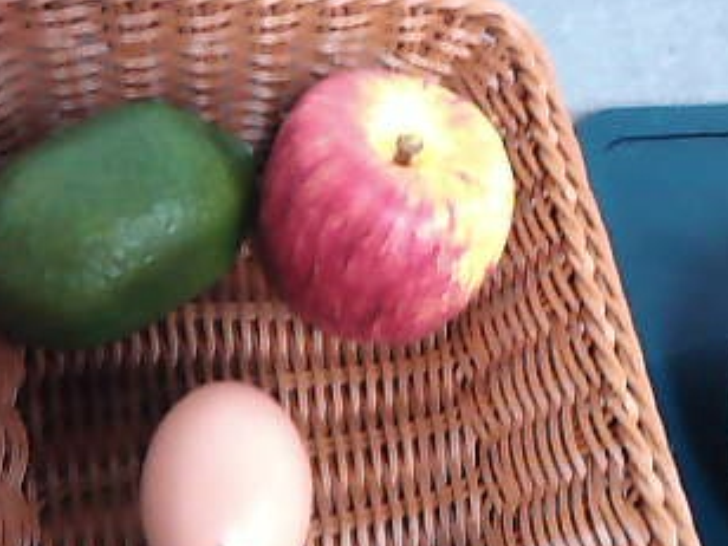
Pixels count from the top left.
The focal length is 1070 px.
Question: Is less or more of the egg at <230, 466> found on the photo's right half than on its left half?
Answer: less

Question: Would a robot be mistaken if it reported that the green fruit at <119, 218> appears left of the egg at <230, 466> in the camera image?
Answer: no

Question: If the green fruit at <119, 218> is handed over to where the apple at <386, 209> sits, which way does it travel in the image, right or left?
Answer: right

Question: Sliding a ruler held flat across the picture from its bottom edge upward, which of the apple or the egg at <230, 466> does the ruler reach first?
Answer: the egg

